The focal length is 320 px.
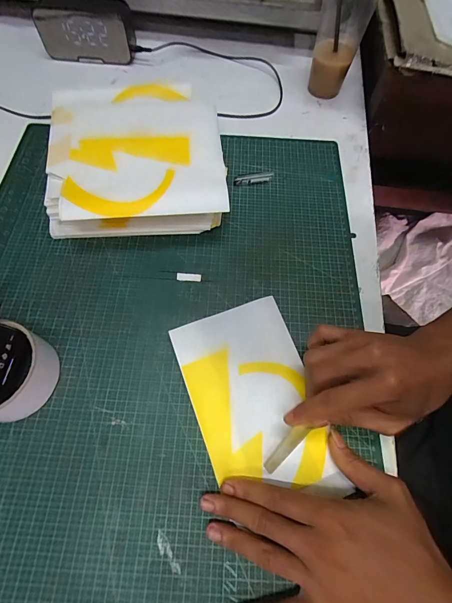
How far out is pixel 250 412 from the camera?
30.0 cm

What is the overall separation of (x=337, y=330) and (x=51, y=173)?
13.80 inches

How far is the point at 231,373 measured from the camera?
1.012ft

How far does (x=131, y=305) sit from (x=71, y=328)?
6.6cm

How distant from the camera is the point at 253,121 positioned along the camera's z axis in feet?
1.569

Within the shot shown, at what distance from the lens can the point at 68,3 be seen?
19.39 inches

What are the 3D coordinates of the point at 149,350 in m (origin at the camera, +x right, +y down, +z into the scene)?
(-0.079, 0.051, 0.329)

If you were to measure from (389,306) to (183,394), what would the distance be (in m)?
0.994

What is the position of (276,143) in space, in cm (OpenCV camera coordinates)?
(7.4, -23.0, 46.4)

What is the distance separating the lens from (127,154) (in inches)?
14.51

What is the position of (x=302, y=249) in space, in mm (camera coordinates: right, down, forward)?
(92, -62, 385)

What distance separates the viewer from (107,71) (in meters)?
0.546

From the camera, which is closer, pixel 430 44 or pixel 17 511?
pixel 17 511

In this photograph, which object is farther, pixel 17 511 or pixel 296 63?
pixel 296 63

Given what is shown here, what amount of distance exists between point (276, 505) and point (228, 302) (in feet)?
0.634

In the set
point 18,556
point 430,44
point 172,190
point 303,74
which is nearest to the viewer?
point 18,556

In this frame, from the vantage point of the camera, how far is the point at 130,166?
14.30 inches

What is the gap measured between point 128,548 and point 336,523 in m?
0.167

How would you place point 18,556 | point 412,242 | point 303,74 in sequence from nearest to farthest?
point 18,556 → point 303,74 → point 412,242

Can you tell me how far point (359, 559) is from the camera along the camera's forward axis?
226mm

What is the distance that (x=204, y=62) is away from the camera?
55.5cm

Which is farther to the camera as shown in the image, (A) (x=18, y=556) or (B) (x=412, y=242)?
(B) (x=412, y=242)

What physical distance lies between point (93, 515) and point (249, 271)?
275mm
